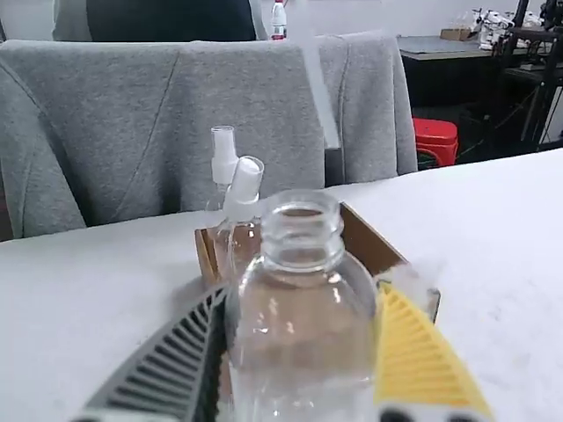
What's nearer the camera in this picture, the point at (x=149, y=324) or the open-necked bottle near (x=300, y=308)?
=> open-necked bottle near (x=300, y=308)
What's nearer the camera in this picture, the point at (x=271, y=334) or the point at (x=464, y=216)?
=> point at (x=271, y=334)
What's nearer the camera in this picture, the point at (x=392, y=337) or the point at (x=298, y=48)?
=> point at (x=392, y=337)
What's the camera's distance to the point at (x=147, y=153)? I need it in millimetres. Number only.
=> 468
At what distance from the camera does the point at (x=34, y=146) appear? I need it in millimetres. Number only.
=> 432
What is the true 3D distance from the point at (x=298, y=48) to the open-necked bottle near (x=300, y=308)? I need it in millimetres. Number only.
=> 399
